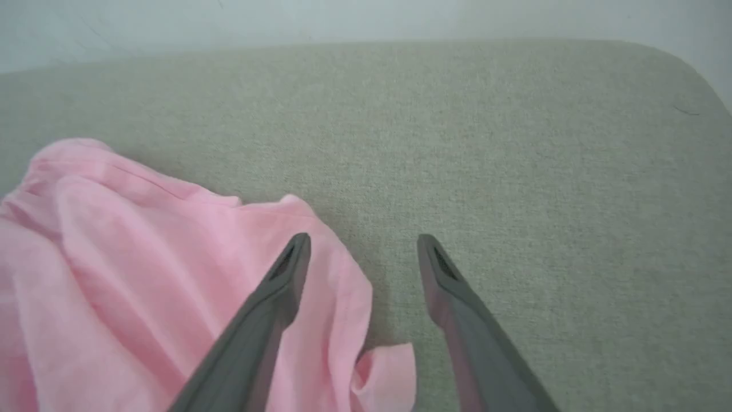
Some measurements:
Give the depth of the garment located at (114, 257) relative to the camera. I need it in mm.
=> 156 millimeters.
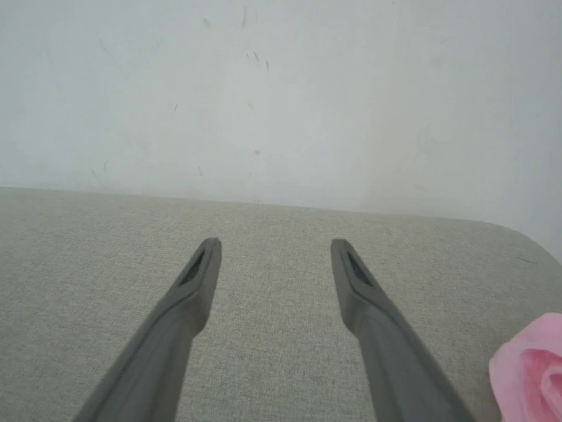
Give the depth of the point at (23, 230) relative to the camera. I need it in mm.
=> 368 millimeters.
